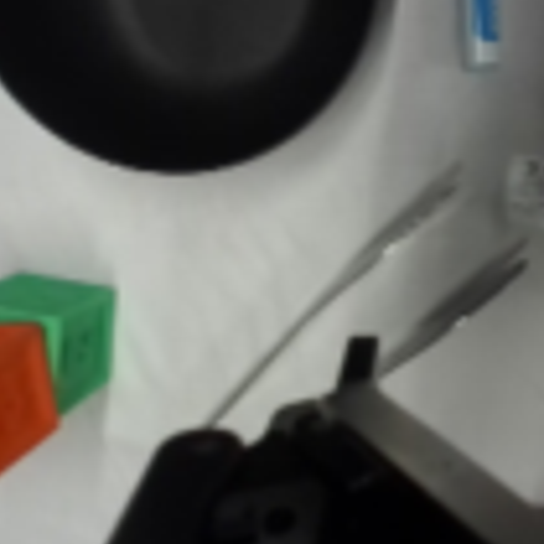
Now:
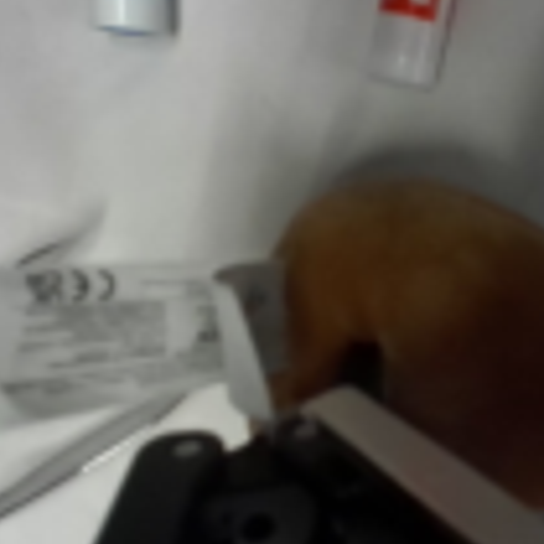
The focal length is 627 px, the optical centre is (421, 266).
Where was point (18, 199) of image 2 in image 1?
[415, 167]
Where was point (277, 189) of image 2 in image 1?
out of view
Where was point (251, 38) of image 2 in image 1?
[541, 59]
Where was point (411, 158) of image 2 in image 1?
out of view
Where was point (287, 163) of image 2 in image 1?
out of view
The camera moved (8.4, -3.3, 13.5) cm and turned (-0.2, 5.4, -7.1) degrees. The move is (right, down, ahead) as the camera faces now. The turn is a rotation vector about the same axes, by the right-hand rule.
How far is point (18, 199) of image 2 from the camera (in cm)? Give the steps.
Same point in image 1: (415, 167)
Lens distortion: small
Corrected for the turn = (415, 167) rotated by (0.2, -5.4, 7.1) degrees = (368, 161)
Disparity in x = 368 − 18 = 350 px
Pixels from centre = 368 − 421 = -53 px
Depth = (focal length × move right − pixels from centre × move ahead) ÷ disparity = (627 × 8.4 − (-53) × 13.5) ÷ 350 = (5266.8 − (-715.5)) ÷ 350 = 5982.3 ÷ 350 = 17.1 cm
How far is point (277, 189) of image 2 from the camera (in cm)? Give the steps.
Same point in image 1: out of view, so can't triangulate
Depth ≈ 17.1 cm
